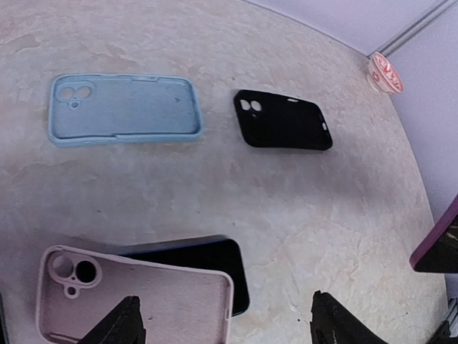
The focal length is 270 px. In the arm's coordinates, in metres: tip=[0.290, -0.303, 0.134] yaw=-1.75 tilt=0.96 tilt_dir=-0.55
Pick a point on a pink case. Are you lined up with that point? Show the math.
Pink case: pixel (187, 302)
Going straight down, the gripper lands at: (158, 298)
Error right in the image ≈ 0.024 m
Error up in the image ≈ -0.003 m
Image right, in the arm's axes = (cos(yaw), sin(yaw)) = (cos(-1.75), sin(-1.75)) = (-0.178, -0.984)
Image up, in the arm's axes = (-sin(yaw), cos(yaw)) = (0.984, -0.178)
Move = error right × image right + error up × image up = 0.024 × (-0.178, -0.984) + (-0.003) × (0.984, -0.178) = (-0.007, -0.023) m
Goal = tip + move = (0.290, -0.303) + (-0.007, -0.023) = (0.283, -0.326) m
Length of the move = √((-0.007)² + (-0.023)²) = 0.024 m
Lined up (within 0.02 m)? 0.024 ≥ 0.02, so no
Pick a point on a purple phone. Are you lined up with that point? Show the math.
Purple phone: pixel (440, 254)
Going straight down, the gripper lands at: (158, 298)
Error right in the image ≈ 0.131 m
Error up in the image ≈ 0.012 m
Image right, in the arm's axes = (cos(yaw), sin(yaw)) = (cos(-1.75), sin(-1.75)) = (-0.178, -0.984)
Image up, in the arm's axes = (-sin(yaw), cos(yaw)) = (0.984, -0.178)
Move = error right × image right + error up × image up = 0.131 × (-0.178, -0.984) + 0.012 × (0.984, -0.178) = (-0.012, -0.131) m
Goal = tip + move = (0.290, -0.303) + (-0.012, -0.131) = (0.278, -0.434) m
Length of the move = √((-0.012)² + (-0.131)²) = 0.132 m
Lined up (within 0.02 m)? 0.132 ≥ 0.02, so no
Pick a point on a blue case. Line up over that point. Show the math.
Blue case: pixel (96, 109)
Going straight down, the gripper lands at: (158, 298)
Error right in the image ≈ -0.072 m
Error up in the image ≈ 0.162 m
Image right, in the arm's axes = (cos(yaw), sin(yaw)) = (cos(-1.75), sin(-1.75)) = (-0.178, -0.984)
Image up, in the arm's axes = (-sin(yaw), cos(yaw)) = (0.984, -0.178)
Move = error right × image right + error up × image up = -0.072 × (-0.178, -0.984) + 0.162 × (0.984, -0.178) = (0.172, 0.042) m
Goal = tip + move = (0.290, -0.303) + (0.172, 0.042) = (0.462, -0.261) m
Length of the move = √(0.172² + 0.042²) = 0.177 m
Already lined up (within 0.02 m)? 0.177 ≥ 0.02, so no
